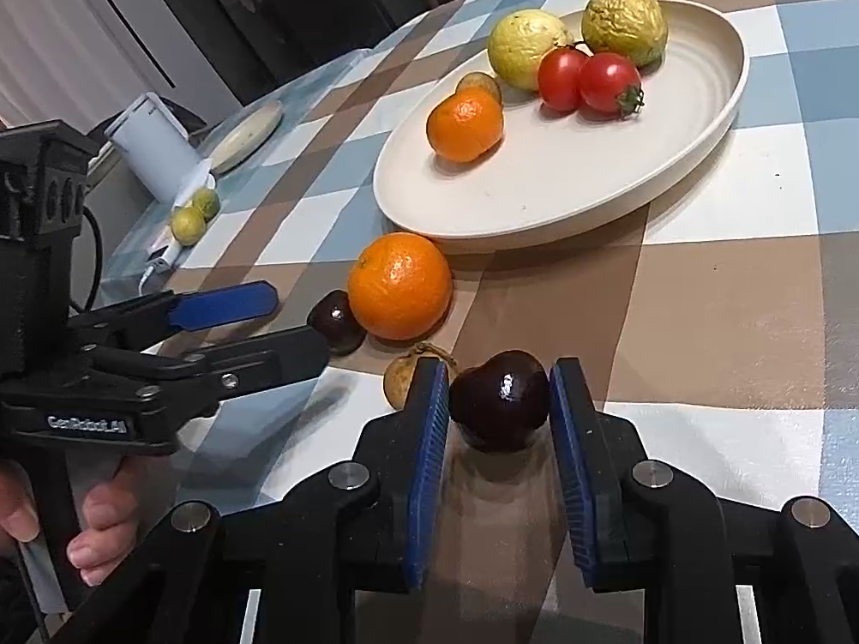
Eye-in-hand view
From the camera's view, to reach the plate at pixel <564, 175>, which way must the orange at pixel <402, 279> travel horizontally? right
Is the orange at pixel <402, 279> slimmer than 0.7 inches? no
